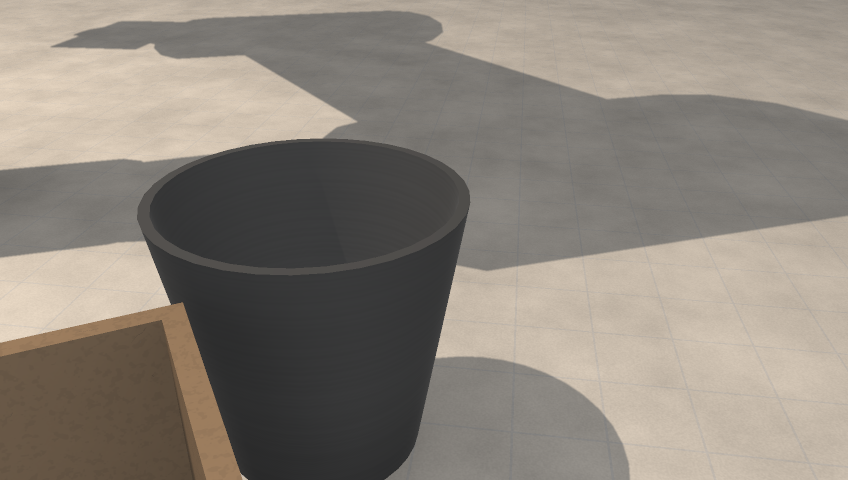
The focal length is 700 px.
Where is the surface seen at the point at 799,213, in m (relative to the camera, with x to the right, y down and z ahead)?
(0.205, -0.014, 0.381)

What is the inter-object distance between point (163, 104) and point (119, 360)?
1.417 feet

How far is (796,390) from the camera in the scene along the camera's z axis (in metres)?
0.25

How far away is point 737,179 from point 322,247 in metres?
0.29

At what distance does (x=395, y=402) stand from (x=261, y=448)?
3.9cm

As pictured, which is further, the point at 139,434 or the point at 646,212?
the point at 646,212

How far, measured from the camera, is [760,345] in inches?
10.77

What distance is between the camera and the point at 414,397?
0.20m

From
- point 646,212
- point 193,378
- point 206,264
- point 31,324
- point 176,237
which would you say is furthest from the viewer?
point 646,212

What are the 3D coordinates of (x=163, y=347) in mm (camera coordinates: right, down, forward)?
(-58, 24, 155)

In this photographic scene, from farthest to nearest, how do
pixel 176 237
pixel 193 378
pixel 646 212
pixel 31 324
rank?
1. pixel 646 212
2. pixel 31 324
3. pixel 176 237
4. pixel 193 378

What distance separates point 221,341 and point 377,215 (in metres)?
0.08

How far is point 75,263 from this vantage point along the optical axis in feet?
1.06

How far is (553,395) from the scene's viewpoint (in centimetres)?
24.6

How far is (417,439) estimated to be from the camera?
0.740 ft

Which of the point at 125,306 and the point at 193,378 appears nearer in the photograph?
the point at 193,378

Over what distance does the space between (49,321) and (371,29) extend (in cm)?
60.1

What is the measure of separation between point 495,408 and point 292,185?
10.2 cm

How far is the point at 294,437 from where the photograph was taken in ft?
0.61

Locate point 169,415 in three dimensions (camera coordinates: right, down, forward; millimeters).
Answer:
(-59, 41, 163)

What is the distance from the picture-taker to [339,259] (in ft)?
0.79

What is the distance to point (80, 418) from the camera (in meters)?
0.15
